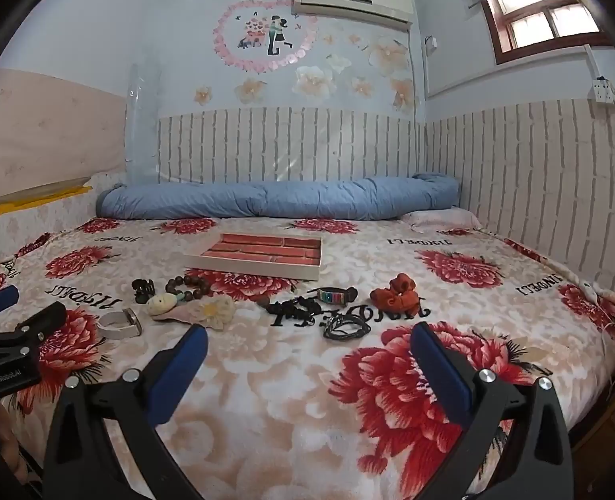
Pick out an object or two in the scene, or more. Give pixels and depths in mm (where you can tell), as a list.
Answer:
- pink-lined jewelry tray (251,269): 538 mm
- white watch (118,323)
- rainbow strap (333,297): 436 mm

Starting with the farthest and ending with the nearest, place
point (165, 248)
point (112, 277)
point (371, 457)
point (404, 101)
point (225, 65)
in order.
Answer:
point (404, 101), point (225, 65), point (165, 248), point (112, 277), point (371, 457)

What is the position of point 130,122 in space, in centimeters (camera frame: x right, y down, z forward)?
(-123.0, -88.9, 120.2)

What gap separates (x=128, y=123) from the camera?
118.9 cm

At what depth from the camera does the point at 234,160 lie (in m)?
1.443

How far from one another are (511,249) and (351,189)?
810 mm

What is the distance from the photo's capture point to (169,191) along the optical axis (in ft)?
3.640

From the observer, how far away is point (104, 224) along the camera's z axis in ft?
3.135

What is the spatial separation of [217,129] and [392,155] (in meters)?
1.174

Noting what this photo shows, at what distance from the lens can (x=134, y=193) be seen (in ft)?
3.531

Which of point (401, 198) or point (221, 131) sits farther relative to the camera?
point (221, 131)

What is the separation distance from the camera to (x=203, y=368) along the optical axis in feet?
0.814

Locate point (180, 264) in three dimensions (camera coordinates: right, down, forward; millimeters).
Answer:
(-324, 37, 565)

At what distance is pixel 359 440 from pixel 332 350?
144mm

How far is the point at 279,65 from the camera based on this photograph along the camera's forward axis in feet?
4.124

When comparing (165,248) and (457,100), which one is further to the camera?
(457,100)

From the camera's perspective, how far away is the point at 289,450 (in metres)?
0.162

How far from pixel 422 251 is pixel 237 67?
5.066 feet
